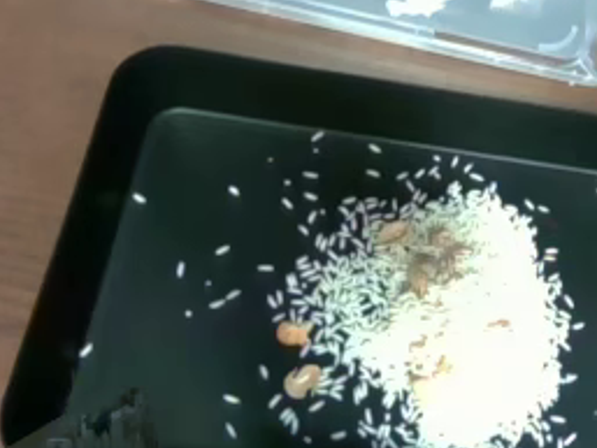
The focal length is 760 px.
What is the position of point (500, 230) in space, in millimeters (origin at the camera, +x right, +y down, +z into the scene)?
(100, 4, 367)

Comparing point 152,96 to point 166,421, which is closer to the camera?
point 166,421

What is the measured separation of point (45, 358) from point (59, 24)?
0.176 metres

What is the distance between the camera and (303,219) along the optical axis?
0.370 m

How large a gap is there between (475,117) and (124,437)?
0.303 metres

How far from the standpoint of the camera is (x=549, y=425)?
0.333 meters

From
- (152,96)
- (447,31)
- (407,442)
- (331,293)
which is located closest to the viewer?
(407,442)

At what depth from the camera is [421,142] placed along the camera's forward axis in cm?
38.6

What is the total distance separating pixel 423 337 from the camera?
0.343 meters

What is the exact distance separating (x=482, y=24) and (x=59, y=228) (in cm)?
23.0

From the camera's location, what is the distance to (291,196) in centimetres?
37.4

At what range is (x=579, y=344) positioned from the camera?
34.8cm

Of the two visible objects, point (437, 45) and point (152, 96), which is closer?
point (152, 96)

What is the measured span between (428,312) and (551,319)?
61 millimetres

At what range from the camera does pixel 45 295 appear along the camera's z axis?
0.328m

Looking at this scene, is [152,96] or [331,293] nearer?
[331,293]

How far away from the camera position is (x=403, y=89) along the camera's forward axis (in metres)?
0.362

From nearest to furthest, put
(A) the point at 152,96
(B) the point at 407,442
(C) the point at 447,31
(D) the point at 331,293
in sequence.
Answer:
(B) the point at 407,442, (D) the point at 331,293, (A) the point at 152,96, (C) the point at 447,31

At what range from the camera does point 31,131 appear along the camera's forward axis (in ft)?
1.270

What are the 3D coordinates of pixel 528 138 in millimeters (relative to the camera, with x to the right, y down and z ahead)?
(118, -43, 373)

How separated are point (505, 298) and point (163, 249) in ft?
0.517

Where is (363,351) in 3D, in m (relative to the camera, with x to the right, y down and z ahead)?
(0.030, 0.057, 0.344)
